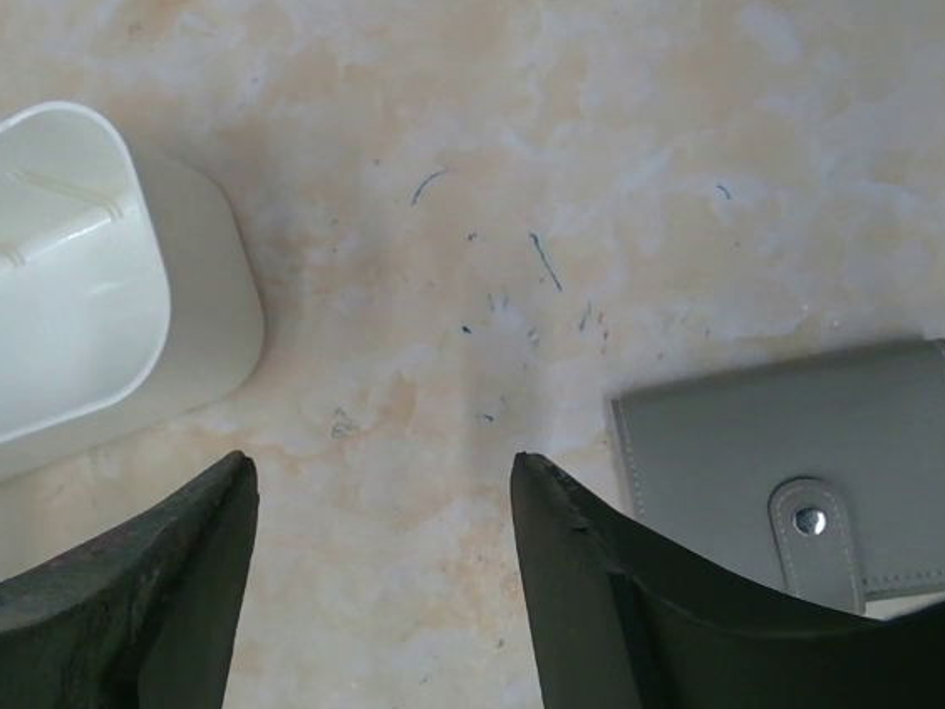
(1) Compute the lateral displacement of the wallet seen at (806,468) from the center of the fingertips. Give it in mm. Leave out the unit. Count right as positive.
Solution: +131
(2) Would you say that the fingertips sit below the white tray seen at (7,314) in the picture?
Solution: yes
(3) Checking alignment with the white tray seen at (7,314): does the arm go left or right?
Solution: left
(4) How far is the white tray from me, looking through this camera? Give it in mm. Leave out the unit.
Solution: 333
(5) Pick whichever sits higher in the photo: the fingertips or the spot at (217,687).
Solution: the fingertips
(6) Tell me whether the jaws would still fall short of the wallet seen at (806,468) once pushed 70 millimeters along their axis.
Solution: no
